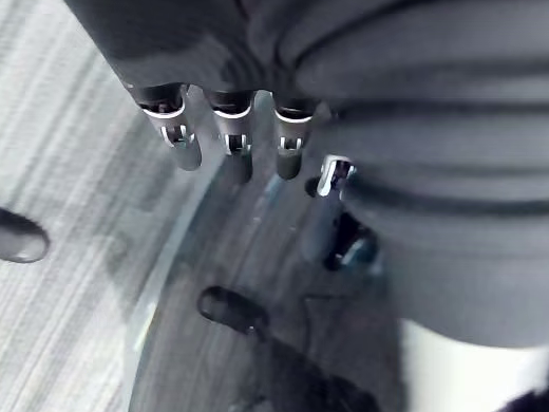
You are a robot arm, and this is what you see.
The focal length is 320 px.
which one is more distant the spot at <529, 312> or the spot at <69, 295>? the spot at <69, 295>
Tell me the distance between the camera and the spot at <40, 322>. 551 millimetres
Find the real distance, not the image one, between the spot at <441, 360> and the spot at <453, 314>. 29 millimetres
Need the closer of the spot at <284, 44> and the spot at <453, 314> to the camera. the spot at <284, 44>
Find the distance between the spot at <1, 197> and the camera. 493 millimetres
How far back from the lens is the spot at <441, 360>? 131 millimetres
